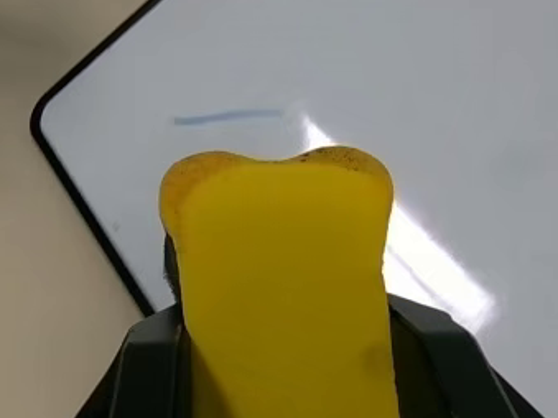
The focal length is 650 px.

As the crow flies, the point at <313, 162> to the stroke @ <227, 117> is 4.1 inches.
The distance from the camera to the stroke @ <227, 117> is 7.8 inches.
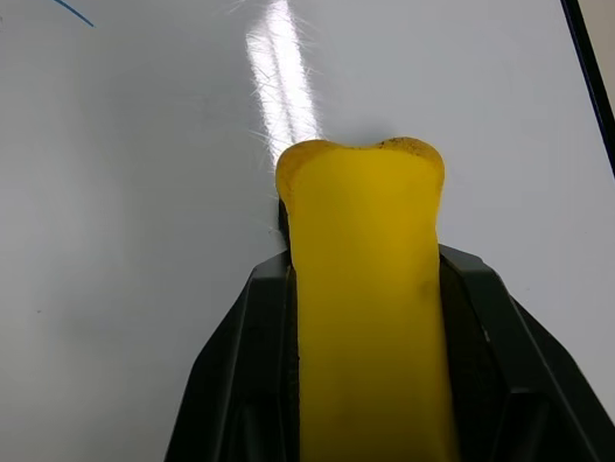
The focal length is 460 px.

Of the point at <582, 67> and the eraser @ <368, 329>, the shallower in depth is the eraser @ <368, 329>.
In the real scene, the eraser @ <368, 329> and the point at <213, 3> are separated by 3.4 inches, point to point.
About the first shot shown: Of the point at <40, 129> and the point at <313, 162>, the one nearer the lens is the point at <313, 162>.
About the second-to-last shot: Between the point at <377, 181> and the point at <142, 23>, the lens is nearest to the point at <377, 181>.
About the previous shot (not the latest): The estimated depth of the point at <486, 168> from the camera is 6.6 inches.
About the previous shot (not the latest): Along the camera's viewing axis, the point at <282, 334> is 3.4 inches out.
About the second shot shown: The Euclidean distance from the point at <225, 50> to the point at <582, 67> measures 3.5 inches.
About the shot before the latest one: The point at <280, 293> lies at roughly 3.5 inches from the camera.
